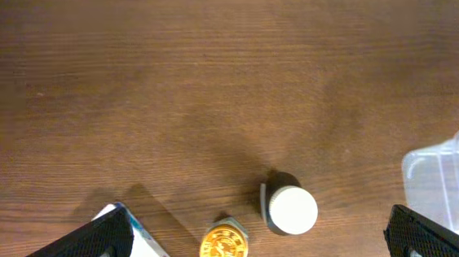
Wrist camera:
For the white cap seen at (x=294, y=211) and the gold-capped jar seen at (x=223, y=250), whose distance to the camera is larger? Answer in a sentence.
Seen from the camera, of the white cap seen at (x=294, y=211) and the gold-capped jar seen at (x=223, y=250) the further one is the gold-capped jar.

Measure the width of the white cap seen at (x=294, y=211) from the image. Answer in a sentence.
The white cap seen at (x=294, y=211) measures 1.3 in across.

